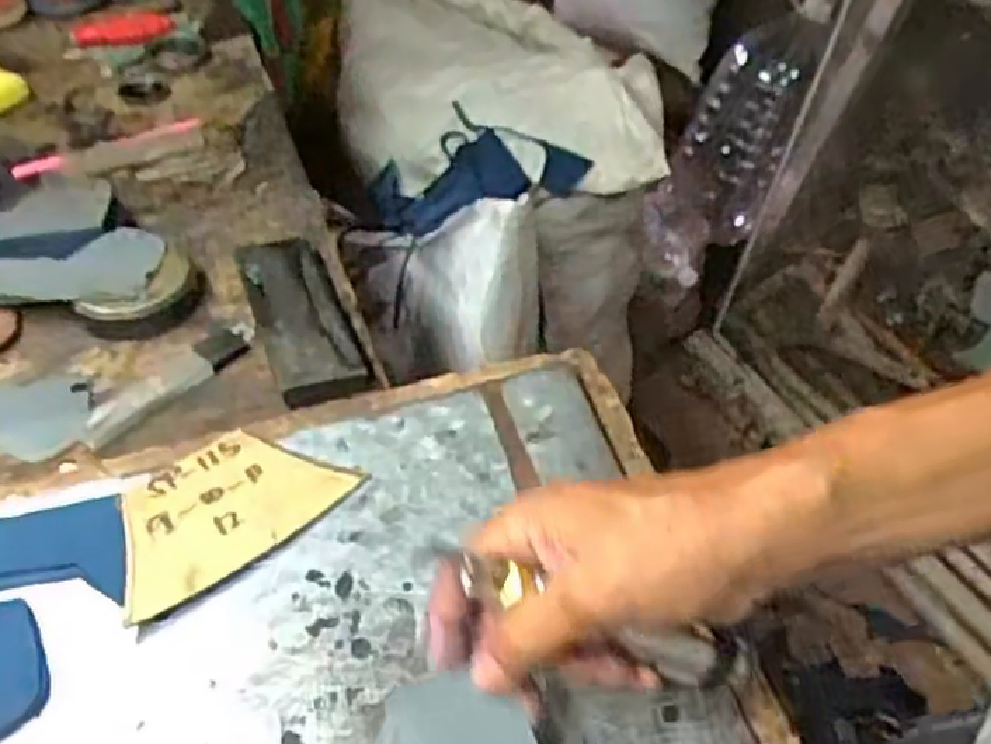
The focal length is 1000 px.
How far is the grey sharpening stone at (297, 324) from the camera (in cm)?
62.9
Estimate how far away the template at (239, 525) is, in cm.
49.2
